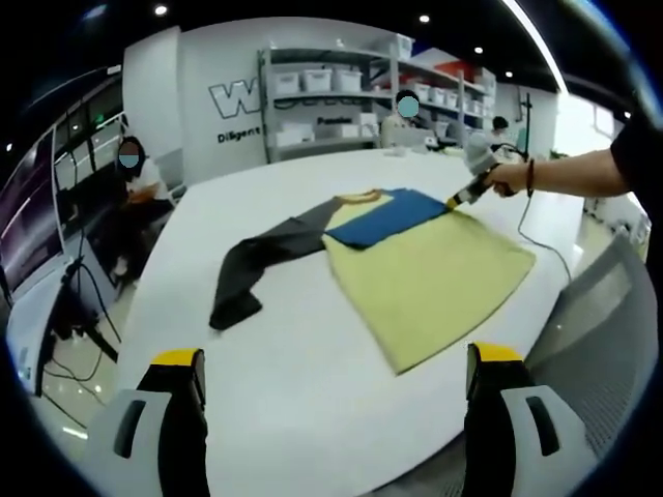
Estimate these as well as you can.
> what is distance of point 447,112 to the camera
2.996 meters.
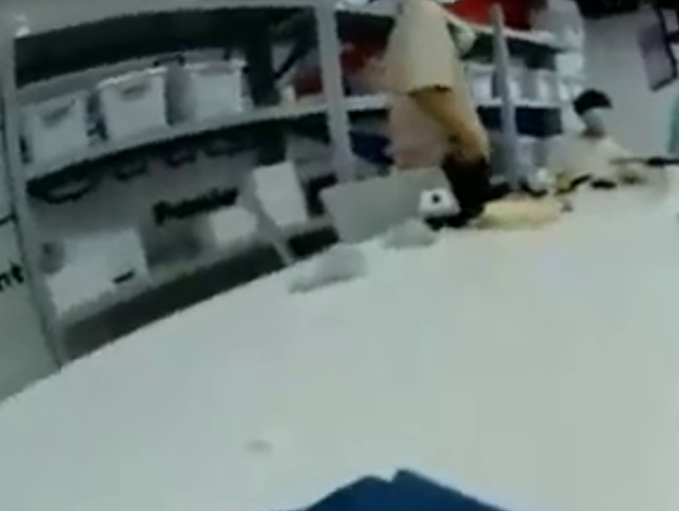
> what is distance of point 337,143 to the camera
2.460 meters.
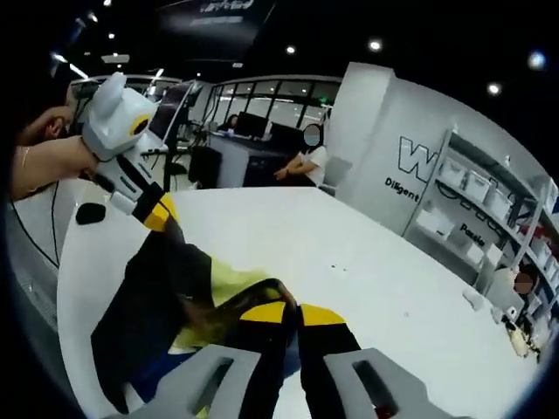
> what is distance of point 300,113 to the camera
3.370 meters.
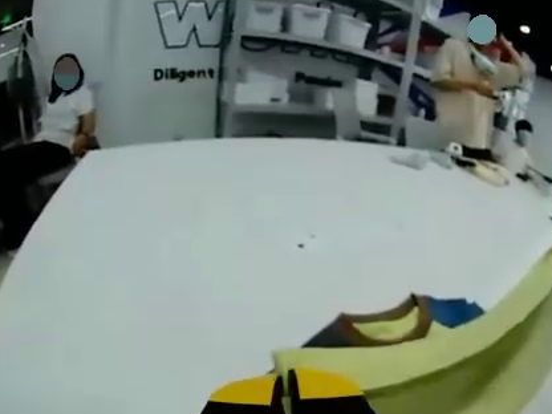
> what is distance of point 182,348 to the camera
0.246 meters.
